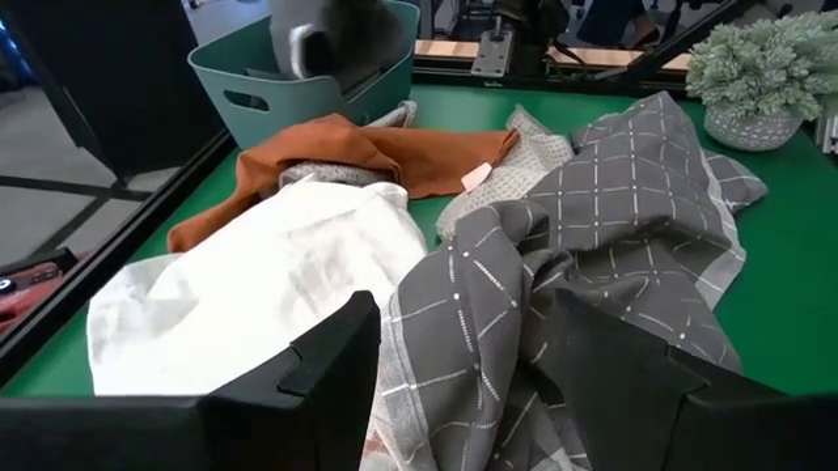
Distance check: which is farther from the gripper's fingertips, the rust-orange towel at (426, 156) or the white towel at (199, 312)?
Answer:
rust-orange towel
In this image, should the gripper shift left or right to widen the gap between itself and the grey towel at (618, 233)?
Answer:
left
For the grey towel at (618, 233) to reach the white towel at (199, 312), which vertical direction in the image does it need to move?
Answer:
down
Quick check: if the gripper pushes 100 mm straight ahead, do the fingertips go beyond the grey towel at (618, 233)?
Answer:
No
